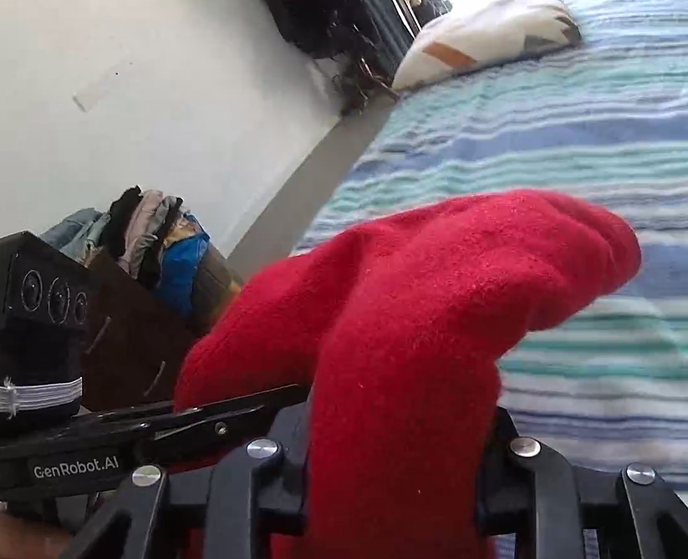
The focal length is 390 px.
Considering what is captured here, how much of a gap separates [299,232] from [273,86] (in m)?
0.905

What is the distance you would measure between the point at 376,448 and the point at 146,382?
1128 mm

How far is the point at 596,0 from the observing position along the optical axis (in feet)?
2.010

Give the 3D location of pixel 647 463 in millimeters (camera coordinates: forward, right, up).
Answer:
(139, 153, -98)

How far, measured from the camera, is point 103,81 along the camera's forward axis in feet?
3.916

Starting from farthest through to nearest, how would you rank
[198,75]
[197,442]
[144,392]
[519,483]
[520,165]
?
[198,75] → [144,392] → [520,165] → [197,442] → [519,483]

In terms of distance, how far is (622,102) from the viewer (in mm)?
344

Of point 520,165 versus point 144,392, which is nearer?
point 520,165

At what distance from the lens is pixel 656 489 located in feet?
0.175

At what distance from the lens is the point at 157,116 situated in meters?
1.406

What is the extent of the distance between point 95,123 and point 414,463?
64.31 inches

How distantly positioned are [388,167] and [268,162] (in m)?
1.483

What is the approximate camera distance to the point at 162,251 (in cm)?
117.5

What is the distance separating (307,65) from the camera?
1.978 m

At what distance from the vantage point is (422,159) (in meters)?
0.484

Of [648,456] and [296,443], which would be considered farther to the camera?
[648,456]

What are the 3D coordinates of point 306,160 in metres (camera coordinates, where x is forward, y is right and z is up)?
(2.006, -0.208, 0.626)

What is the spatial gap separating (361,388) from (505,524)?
0.044m

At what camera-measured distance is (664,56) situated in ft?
1.163

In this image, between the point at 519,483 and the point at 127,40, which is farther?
the point at 127,40

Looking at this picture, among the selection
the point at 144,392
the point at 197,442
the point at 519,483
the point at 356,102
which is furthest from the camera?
the point at 356,102

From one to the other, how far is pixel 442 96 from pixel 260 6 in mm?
1688

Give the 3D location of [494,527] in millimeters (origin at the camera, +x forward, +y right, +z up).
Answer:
(64, 29, -51)
